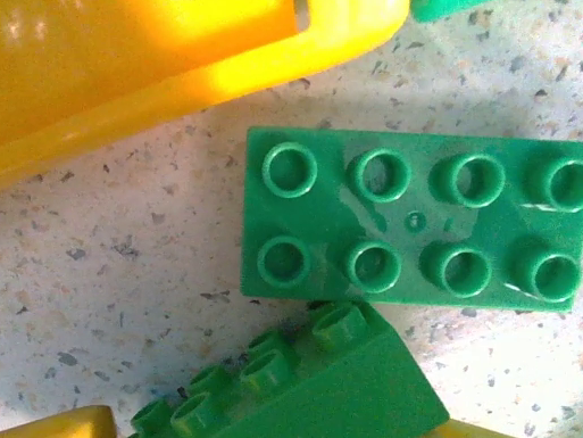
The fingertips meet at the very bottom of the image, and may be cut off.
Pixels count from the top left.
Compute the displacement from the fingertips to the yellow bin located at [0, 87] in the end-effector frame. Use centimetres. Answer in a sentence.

The yellow bin located at [0, 87] is 3 cm to the left, 7 cm up and 0 cm back.

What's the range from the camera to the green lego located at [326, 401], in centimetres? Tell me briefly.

Around 8 cm.

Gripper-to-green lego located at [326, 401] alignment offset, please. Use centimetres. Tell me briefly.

1 cm to the right and 2 cm up.

